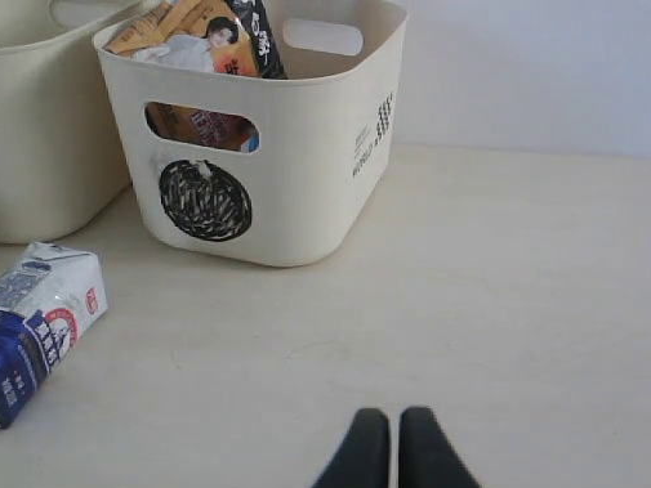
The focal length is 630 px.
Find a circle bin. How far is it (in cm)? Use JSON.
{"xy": [295, 192], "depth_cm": 42.1}
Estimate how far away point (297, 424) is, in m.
0.347
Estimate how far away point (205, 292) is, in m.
0.435
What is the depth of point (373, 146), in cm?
50.4
